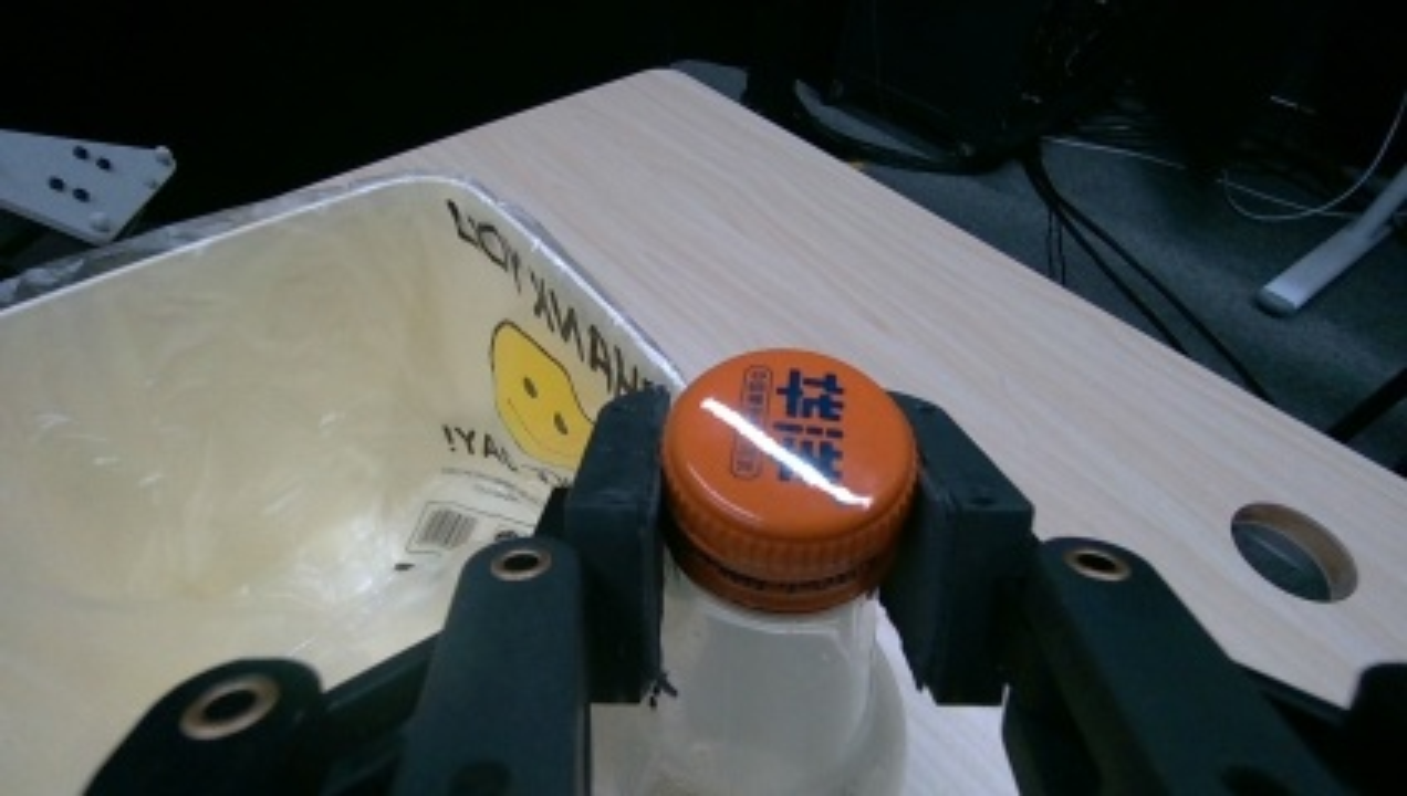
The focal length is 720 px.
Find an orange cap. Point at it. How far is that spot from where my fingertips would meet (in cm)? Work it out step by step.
Where the fingertips would meet: at (758, 452), depth: about 11.2 cm
Orange cap: at (804, 475), depth: about 8.0 cm
Ahead = object depth - fingertip depth = 8.0 - 11.2 = -3.2 cm
Right of the fingertips: about 0.3 cm
Down from the fingertips: about 0.0 cm
Total distance = sqrt(ahead^2 + right^2 + down^2) = sqrt((-3.2)^2 + 0.3^2 + 0.0^2) = 3.2 cm
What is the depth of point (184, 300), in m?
0.21
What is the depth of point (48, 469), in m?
0.20
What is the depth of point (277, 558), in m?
0.27
